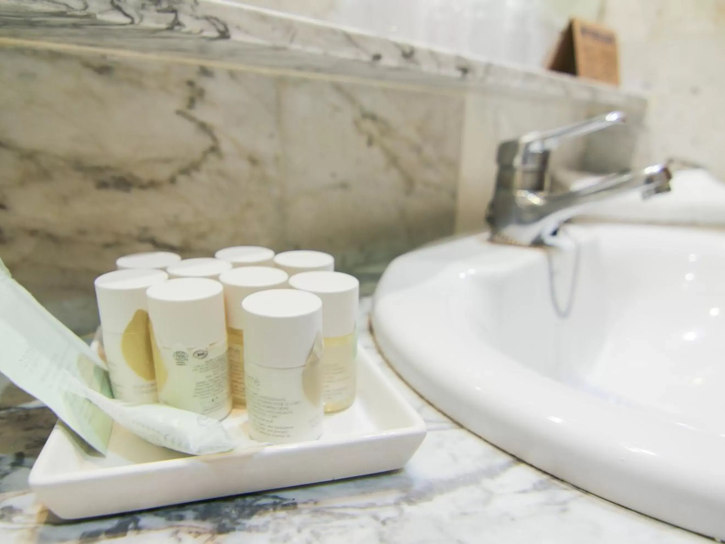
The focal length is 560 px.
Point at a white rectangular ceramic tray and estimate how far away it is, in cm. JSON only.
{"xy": [227, 473], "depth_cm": 21.9}
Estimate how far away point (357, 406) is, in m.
0.286
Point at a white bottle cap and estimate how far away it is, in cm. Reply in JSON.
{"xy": [281, 327], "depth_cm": 22.9}
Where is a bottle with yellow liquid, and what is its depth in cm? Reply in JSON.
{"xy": [336, 332], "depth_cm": 26.8}
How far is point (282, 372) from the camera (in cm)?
23.4
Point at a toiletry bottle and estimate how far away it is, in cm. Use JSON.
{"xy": [283, 365], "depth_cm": 23.2}
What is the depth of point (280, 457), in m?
0.222
